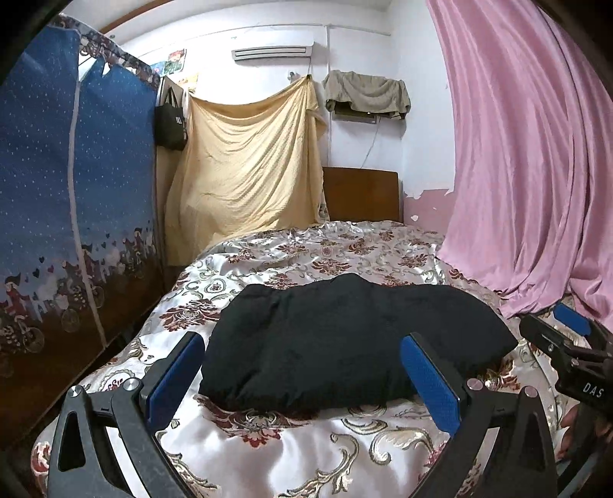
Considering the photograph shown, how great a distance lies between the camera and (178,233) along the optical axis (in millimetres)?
1421

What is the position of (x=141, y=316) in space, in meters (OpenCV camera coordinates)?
(-0.846, 0.262, 1.011)

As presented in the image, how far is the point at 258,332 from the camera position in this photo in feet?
1.11

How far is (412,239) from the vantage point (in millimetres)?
1304

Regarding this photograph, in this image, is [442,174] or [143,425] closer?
[143,425]

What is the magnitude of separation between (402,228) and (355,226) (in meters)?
0.40

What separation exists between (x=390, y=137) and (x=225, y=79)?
169.7 centimetres

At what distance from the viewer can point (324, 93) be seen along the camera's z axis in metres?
1.73

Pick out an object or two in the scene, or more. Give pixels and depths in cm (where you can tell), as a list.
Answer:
- pink curtain (529, 153)
- yellow sheet (249, 169): 157.7 cm
- bed (307, 448): 17.4 cm
- black bag (171, 123): 113.6 cm
- black garment (345, 337): 30.8 cm
- blue fabric wardrobe (77, 192)

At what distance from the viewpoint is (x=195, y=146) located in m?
1.47

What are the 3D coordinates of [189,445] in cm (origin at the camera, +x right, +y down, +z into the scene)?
(-10.7, 16.8, 15.5)

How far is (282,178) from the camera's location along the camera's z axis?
63.57 inches

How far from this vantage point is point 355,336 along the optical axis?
30.9 cm

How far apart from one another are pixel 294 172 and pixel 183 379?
1.72 m

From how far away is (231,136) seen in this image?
1.62 meters

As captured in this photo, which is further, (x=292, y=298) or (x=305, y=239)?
(x=305, y=239)

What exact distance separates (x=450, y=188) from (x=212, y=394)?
1661 mm

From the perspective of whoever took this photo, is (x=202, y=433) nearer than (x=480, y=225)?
Yes
